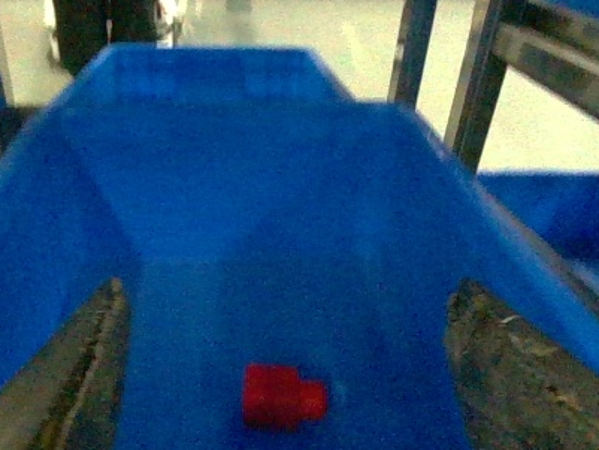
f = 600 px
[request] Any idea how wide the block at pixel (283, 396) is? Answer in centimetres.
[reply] 4.1
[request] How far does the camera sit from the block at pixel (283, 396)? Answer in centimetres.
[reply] 41.0
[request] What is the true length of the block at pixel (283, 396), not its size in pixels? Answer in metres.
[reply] 0.060
